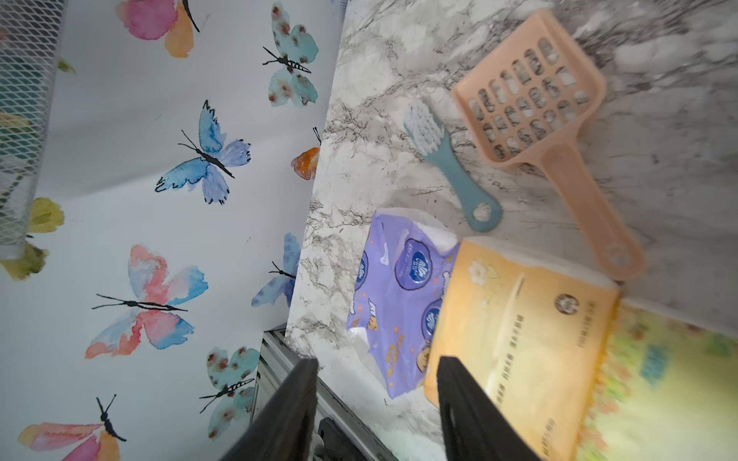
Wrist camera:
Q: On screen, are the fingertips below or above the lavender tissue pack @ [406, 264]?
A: Below
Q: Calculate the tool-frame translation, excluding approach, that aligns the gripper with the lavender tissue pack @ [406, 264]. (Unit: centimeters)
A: right by 3.1 / down by 4.5
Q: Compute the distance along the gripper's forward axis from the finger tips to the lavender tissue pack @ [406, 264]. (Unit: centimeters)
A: 13.5
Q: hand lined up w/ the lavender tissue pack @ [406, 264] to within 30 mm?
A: No
